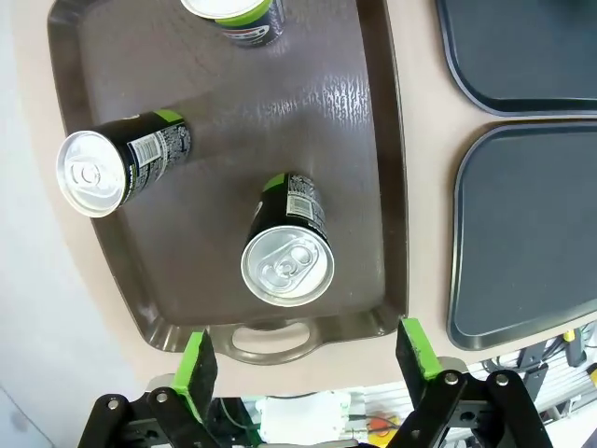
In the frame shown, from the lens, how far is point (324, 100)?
25.3 cm

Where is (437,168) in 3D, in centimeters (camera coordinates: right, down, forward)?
(11.8, -6.5, 28.1)

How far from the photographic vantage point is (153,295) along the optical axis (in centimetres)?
34.5

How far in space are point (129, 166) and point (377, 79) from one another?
0.627 ft

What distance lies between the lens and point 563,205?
0.292m

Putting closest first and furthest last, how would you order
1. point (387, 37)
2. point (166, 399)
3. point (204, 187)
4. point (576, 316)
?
1. point (166, 399)
2. point (387, 37)
3. point (204, 187)
4. point (576, 316)

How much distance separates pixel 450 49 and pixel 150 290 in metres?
0.376

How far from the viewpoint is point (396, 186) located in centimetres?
27.2

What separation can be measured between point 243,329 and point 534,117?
373 millimetres

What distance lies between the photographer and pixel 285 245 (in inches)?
7.10

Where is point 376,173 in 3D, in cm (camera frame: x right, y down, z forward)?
(6.2, -5.8, 28.0)

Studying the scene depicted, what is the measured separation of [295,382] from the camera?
408 millimetres

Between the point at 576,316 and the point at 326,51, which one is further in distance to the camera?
the point at 576,316

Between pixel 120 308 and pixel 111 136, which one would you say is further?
pixel 120 308

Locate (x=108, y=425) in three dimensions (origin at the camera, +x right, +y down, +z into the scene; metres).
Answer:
(-0.060, 0.056, 0.080)

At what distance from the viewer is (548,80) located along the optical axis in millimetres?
234

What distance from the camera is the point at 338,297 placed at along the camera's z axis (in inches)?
13.38

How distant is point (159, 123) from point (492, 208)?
0.993 ft

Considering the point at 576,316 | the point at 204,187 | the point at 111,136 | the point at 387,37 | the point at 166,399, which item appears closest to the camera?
the point at 166,399

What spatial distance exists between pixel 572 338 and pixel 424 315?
1.626 feet

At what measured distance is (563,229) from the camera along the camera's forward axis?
30.5cm

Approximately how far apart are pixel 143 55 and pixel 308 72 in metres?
0.142

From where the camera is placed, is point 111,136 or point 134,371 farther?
point 134,371
